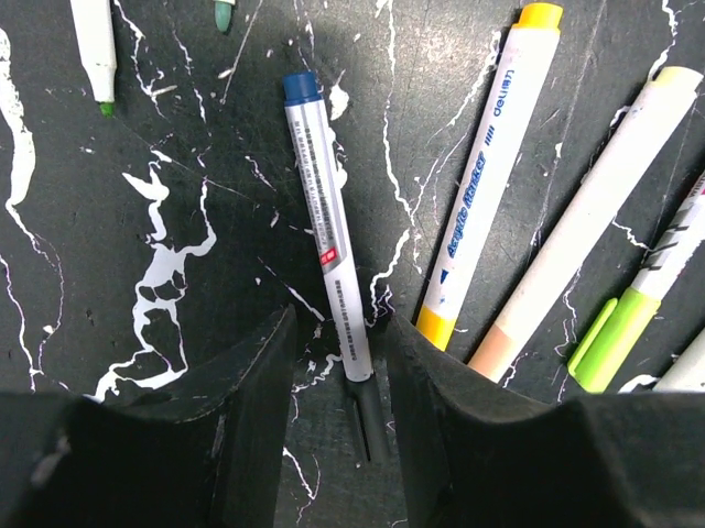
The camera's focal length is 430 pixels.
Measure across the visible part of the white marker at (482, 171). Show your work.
Real size ≈ 1.3 cm
Opposite edges: (466, 166), (507, 180)
Size in the image = √((507 − 466)² + (180 − 166)²) = 43 px
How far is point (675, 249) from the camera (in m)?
0.138
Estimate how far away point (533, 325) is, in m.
0.146
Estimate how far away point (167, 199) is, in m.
0.132
